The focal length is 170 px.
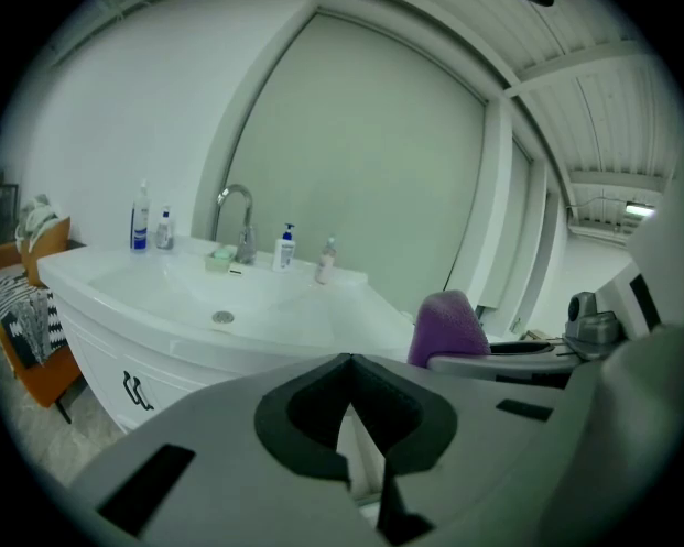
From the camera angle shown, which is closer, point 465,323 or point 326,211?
point 465,323

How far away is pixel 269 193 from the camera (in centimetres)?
70.0

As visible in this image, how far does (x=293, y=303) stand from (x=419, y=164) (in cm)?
100.9

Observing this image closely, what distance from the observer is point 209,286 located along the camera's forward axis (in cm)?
46.3

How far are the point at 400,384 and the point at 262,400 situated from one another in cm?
5.5

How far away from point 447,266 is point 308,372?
129.5cm

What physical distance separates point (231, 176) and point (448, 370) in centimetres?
95.3

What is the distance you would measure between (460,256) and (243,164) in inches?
57.65

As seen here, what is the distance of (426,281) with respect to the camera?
1.076 metres

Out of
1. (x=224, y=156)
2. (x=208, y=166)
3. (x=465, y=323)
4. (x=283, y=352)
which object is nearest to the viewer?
(x=465, y=323)

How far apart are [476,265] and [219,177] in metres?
1.560

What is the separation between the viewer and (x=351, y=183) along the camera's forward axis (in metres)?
0.776

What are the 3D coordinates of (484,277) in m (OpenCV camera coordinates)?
(1.042, 0.032, 0.987)

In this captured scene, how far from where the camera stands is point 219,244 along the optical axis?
54.7cm

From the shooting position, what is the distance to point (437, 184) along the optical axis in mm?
887

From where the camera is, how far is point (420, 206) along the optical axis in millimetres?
902

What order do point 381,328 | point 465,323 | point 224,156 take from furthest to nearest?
point 224,156, point 381,328, point 465,323

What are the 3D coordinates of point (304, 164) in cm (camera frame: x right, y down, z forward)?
(-18.1, -51.8, 69.8)

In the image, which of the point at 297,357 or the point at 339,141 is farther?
the point at 339,141

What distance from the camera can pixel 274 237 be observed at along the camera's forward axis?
30.09 inches

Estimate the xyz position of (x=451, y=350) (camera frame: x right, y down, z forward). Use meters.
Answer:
(0.078, 0.056, 0.100)

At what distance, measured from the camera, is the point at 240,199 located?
0.674 m

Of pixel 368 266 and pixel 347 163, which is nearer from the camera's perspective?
pixel 347 163
